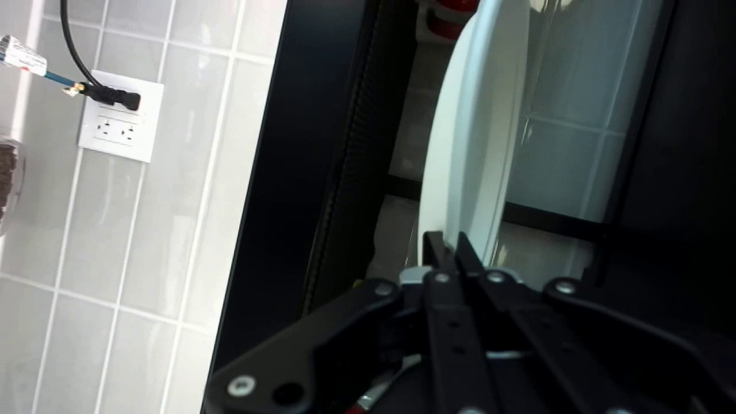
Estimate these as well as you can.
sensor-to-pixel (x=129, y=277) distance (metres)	0.642
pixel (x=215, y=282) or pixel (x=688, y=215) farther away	pixel (x=215, y=282)
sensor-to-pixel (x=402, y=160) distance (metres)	0.572
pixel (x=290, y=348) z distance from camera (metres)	0.096
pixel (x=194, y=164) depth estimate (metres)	0.623
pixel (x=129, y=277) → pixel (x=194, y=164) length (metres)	0.202
